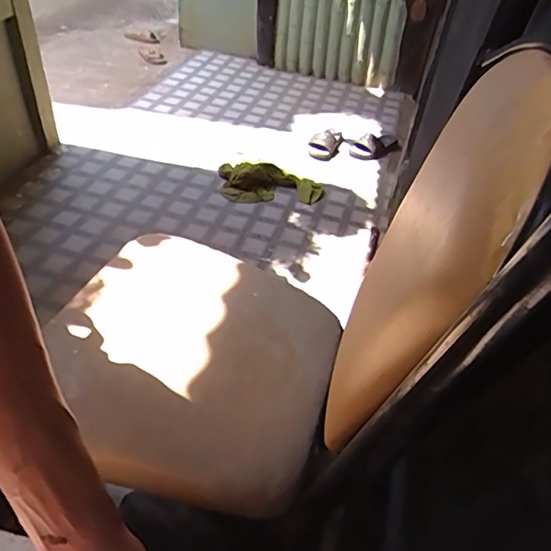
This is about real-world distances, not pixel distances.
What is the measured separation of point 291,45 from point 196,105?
0.652 metres

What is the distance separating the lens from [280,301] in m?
0.685

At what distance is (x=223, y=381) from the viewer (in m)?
0.558

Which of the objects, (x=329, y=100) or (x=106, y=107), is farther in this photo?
(x=329, y=100)

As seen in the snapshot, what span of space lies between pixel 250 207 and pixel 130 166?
473 millimetres

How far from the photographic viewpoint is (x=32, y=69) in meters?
1.638

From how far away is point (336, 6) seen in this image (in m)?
2.278

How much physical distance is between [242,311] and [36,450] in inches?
14.25

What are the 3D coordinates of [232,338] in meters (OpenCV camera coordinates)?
(-0.054, 0.079, 0.609)

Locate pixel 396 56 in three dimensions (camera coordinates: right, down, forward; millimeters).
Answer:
(598, -1081, 2411)

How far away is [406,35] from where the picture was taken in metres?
2.261

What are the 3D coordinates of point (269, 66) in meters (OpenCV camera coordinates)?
(-0.033, -1.119, 2.608)

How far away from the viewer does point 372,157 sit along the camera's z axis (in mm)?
2046

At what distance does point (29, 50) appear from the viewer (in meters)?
1.594

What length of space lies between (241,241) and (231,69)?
139.7 cm

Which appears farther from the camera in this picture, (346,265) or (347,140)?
(347,140)

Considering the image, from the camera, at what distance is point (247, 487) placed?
1.613 feet

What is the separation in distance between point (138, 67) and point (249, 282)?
2.239m

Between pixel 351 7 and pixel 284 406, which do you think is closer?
pixel 284 406

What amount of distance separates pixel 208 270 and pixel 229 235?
908 mm

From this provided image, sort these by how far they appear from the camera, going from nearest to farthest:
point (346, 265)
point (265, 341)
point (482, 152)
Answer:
point (482, 152) → point (265, 341) → point (346, 265)

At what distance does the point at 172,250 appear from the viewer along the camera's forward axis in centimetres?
72.7

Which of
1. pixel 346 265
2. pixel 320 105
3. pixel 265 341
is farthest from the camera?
pixel 320 105
